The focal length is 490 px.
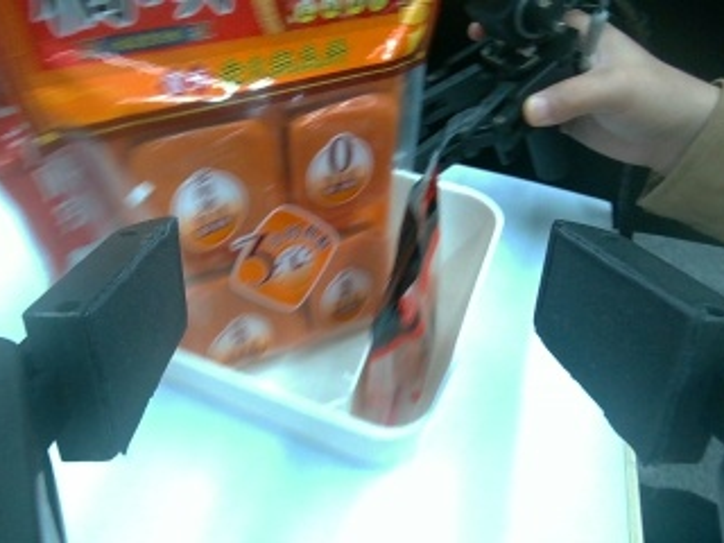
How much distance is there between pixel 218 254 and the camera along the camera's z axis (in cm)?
23.0

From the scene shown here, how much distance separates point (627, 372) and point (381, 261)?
0.214 metres

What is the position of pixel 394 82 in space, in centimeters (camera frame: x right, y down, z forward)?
(1.6, -9.2, 24.0)

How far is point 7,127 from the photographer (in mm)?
192

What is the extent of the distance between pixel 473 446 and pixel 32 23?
276 millimetres

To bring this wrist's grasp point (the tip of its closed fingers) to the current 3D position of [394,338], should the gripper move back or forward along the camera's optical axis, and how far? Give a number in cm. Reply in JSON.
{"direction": "forward", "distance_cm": 10.7}

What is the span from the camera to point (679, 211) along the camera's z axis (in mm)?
355

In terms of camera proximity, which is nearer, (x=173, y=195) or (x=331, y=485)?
(x=173, y=195)

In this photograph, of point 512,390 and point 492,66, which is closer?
point 512,390

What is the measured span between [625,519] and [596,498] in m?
0.015

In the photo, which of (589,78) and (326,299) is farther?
(589,78)

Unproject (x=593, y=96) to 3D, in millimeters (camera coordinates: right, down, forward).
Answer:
(139, -106, 304)

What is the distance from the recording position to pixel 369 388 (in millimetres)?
231

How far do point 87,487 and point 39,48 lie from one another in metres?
0.203

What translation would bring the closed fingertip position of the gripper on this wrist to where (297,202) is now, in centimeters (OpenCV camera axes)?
(-3.0, -2.9, 13.4)

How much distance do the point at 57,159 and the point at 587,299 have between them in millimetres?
224

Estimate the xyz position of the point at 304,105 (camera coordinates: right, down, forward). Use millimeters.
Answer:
(-26, -75, 221)

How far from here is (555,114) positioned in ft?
0.995

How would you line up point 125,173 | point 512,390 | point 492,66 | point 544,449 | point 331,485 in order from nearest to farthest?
1. point 125,173
2. point 331,485
3. point 544,449
4. point 512,390
5. point 492,66

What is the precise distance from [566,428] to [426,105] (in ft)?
0.754

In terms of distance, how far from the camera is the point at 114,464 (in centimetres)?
24.7

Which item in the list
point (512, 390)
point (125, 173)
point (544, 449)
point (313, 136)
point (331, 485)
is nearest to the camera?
point (125, 173)

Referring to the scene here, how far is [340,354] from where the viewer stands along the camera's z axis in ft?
1.011

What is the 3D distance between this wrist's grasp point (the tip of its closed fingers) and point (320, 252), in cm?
15.7

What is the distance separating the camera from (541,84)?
310 mm

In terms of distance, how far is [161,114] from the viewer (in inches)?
7.44

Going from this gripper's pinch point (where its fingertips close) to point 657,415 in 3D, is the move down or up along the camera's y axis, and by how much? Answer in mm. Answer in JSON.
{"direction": "down", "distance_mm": 27}
